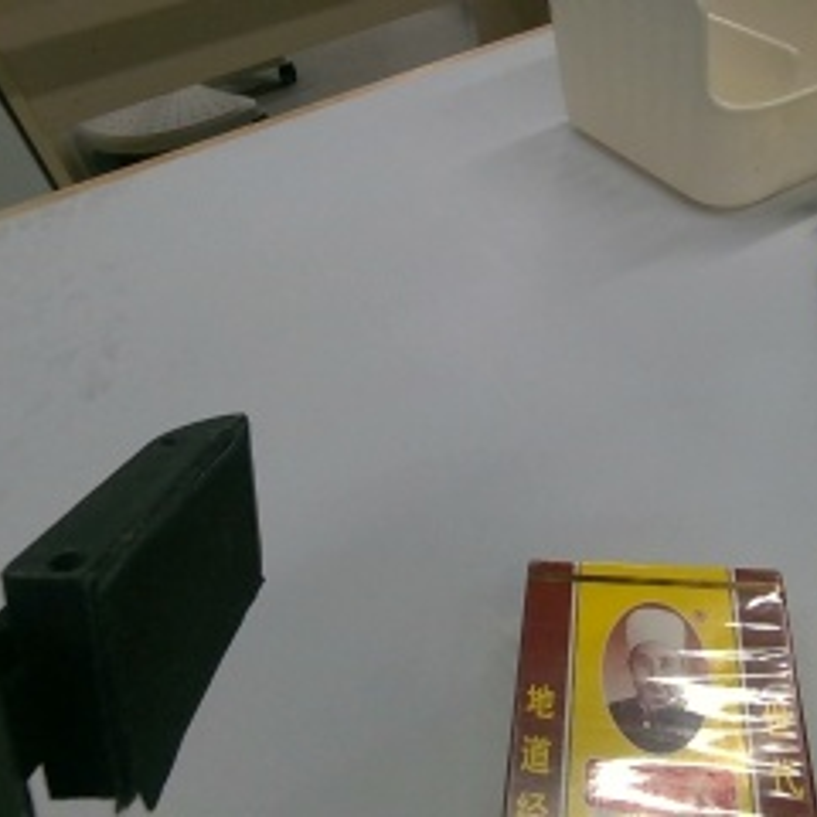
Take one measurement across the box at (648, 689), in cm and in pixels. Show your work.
Real size: about 5.7 cm
Endpoints: (519, 689), (794, 689)
Apparent size = 794 - 519 = 275 px
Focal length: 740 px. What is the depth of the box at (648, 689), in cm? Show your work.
Depth = focal length * real size / apparent size = 740 * 5.7 / 275 = 15.3 cm
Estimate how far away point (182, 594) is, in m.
0.076
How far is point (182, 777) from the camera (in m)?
0.178
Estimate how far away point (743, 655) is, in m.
0.158
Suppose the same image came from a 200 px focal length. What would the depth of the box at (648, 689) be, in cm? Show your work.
Depth = focal length * real size / apparent size = 200 * 5.7 / 275 = 4.1 cm
